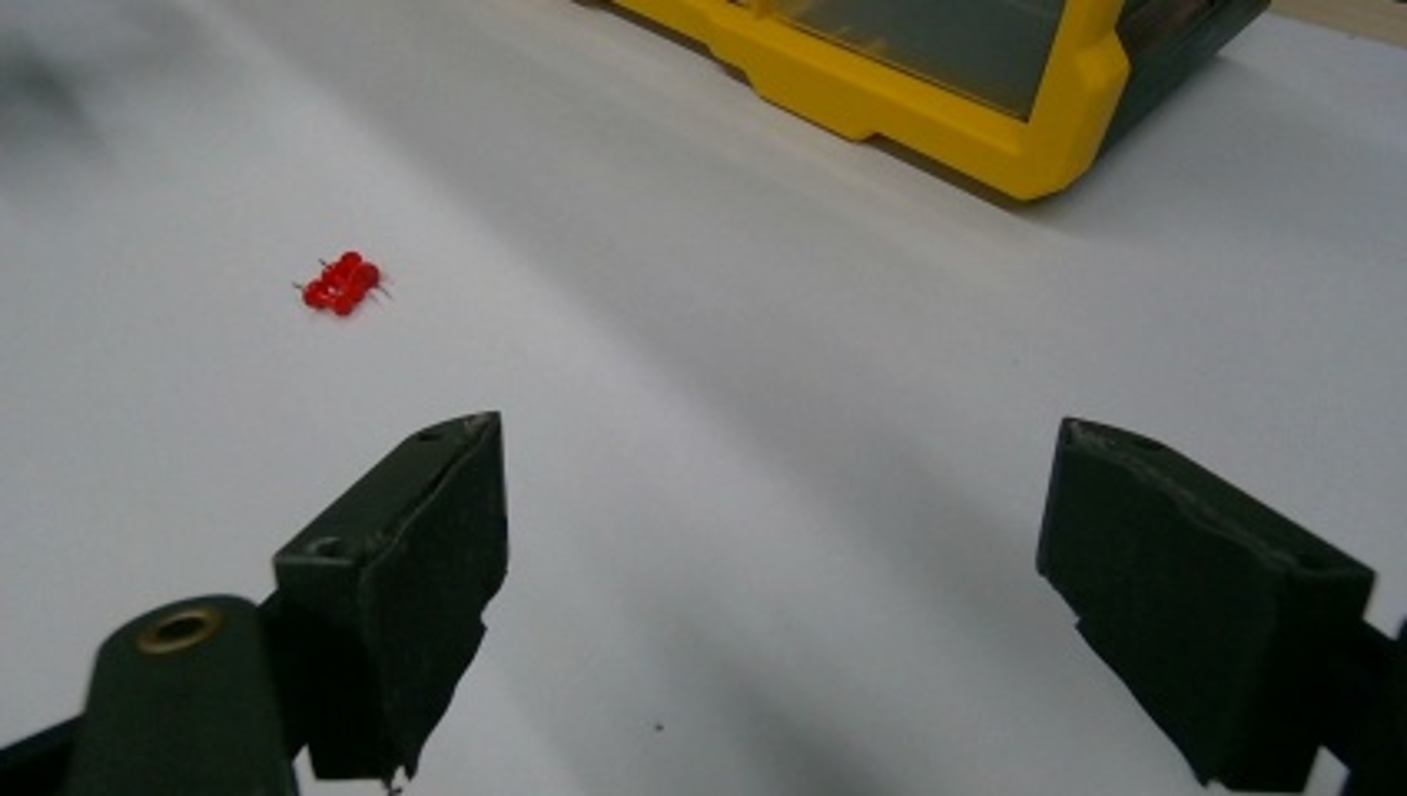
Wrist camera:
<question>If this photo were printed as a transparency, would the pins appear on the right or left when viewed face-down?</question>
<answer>right</answer>
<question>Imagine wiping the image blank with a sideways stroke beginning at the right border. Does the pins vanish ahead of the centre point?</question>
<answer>no</answer>
